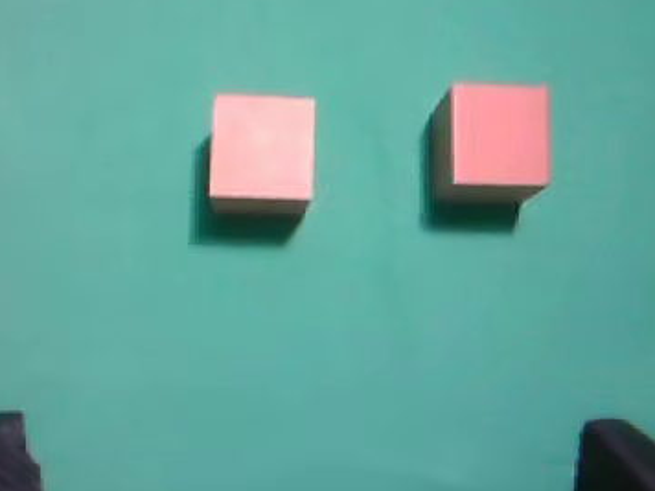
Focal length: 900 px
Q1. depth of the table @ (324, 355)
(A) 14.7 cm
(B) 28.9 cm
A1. (B) 28.9 cm

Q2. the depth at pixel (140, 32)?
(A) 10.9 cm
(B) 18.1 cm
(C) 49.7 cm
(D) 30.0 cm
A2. (D) 30.0 cm

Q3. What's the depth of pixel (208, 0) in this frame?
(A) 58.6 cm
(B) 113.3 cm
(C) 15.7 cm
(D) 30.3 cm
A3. (D) 30.3 cm

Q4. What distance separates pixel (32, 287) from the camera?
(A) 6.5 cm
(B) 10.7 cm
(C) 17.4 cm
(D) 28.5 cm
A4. (D) 28.5 cm

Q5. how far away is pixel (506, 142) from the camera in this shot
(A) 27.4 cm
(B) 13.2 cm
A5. (A) 27.4 cm

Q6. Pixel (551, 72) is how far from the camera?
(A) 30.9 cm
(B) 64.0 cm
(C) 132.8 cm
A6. (A) 30.9 cm

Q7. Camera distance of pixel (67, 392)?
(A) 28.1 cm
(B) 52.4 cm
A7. (A) 28.1 cm

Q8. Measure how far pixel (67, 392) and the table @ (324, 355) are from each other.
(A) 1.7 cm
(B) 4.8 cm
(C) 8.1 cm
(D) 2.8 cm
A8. (C) 8.1 cm

